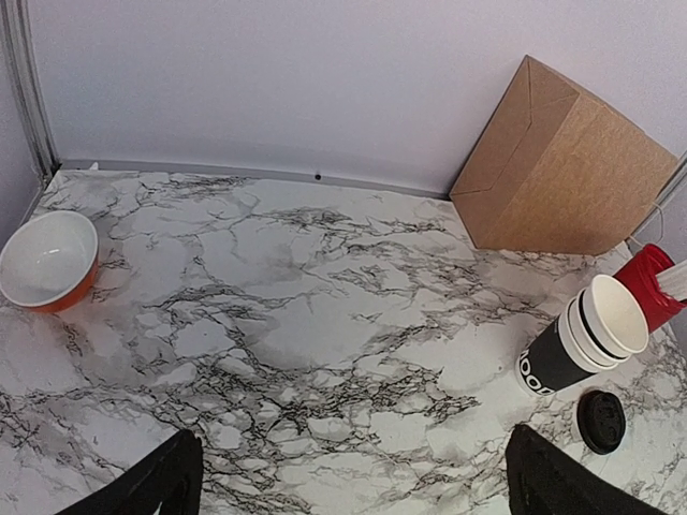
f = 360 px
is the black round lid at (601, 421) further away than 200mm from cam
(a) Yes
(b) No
a
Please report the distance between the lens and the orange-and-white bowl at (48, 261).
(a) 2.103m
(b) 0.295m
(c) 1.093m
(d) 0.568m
b
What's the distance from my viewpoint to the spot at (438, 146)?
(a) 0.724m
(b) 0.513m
b
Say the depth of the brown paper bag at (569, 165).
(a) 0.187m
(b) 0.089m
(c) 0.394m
c
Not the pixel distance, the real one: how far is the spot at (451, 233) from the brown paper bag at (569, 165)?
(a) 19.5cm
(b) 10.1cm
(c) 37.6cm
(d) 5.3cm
a
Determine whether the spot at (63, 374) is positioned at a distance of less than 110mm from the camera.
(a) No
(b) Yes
a
